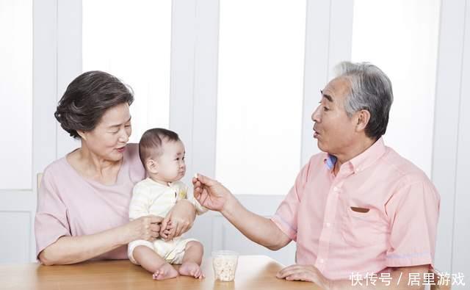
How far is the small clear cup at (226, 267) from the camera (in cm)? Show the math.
Endpoints: (225, 250), (225, 281)
Real size ≈ 9.2 cm
Size in the image = 281 - 250 = 31 px
Focal length ≈ 610 px
Distance = focal length × real size / size in the image = 610 × 9.2 / 31 = 181.0 cm
